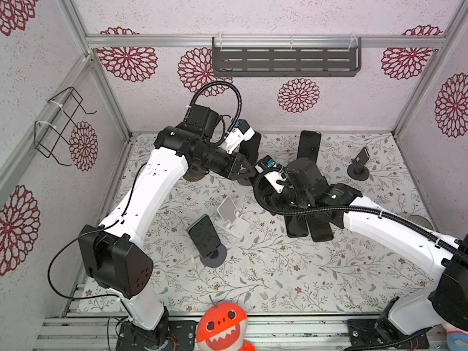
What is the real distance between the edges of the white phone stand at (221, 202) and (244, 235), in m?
0.151
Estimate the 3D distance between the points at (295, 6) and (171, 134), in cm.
61.0
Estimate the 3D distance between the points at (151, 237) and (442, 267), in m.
0.803
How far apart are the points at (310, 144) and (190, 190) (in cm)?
46.5
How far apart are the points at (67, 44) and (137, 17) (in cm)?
23.4
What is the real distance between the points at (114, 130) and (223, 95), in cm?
49.2
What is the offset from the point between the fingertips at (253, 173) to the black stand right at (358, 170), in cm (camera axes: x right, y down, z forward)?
39.7, 0.4, 32.1
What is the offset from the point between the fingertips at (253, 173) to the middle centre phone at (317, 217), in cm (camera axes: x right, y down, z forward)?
13.2, 8.7, -15.4
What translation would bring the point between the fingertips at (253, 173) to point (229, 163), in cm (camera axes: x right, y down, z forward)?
-5.9, -2.6, -8.1
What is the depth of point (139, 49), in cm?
98.6
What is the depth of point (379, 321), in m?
0.683
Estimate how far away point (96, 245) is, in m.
0.473
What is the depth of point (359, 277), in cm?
85.8
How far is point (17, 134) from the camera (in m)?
0.696
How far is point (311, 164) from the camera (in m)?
0.602
